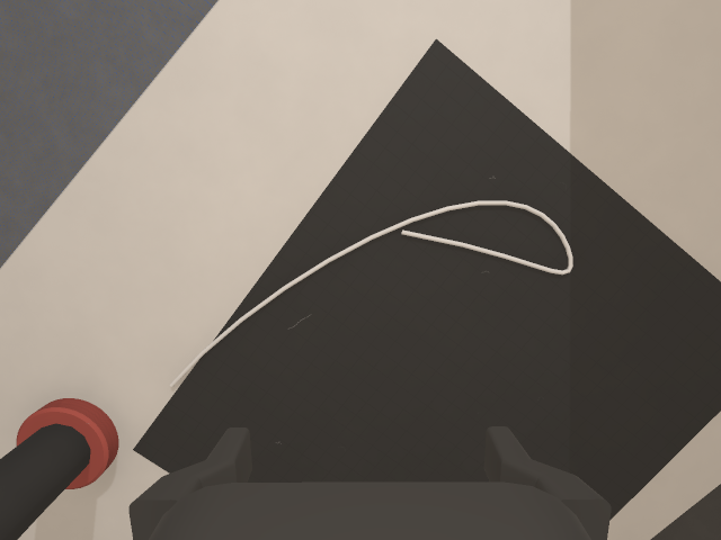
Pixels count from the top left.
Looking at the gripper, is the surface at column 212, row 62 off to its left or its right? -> Left.
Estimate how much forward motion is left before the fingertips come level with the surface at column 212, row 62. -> 24.5 cm.
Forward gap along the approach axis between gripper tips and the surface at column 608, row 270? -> 24.4 cm.
